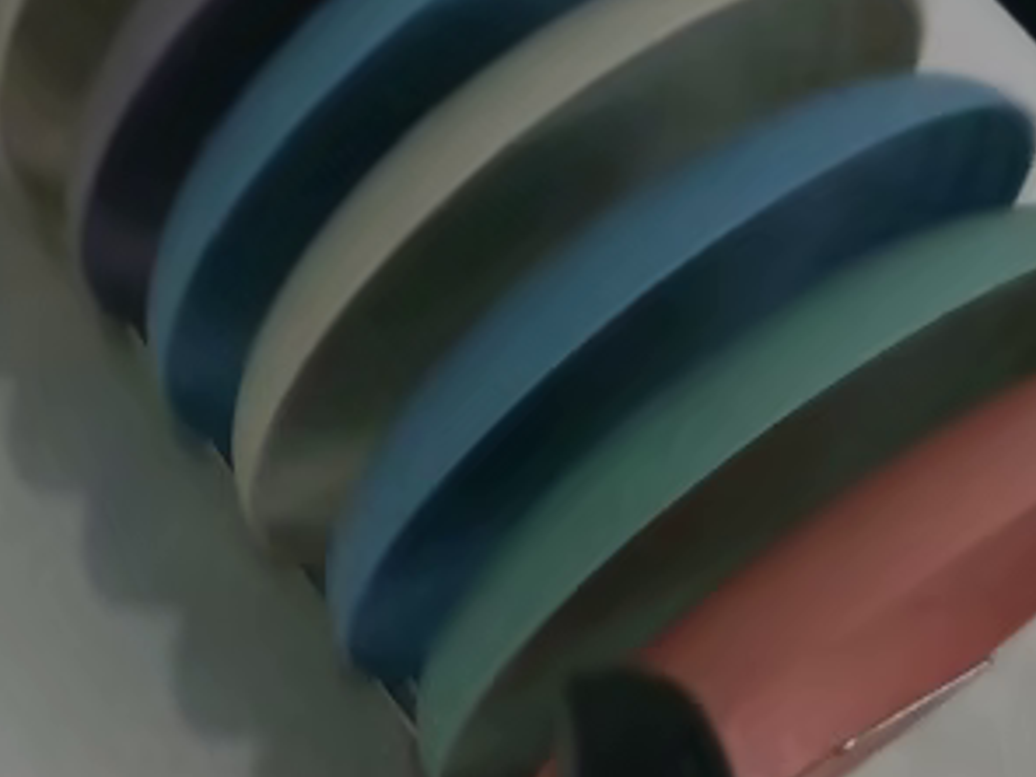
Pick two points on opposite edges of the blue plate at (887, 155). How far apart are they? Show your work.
True size ≈ 16.8 cm
Edges: (331, 586), (967, 81)
Apparent size = √((967 − 331)² + (586 − 81)²) = 812 px
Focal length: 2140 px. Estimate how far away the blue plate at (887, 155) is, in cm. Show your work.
Distance = focal length × true size / apparent size = 2140 × 16.8 / 812 = 44.3 cm
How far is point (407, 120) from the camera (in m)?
0.45
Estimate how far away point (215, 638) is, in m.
0.54
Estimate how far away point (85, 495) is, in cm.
54.8
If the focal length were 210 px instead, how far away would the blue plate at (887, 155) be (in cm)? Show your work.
Distance = focal length × true size / apparent size = 210 × 16.8 / 812 = 4.3 cm
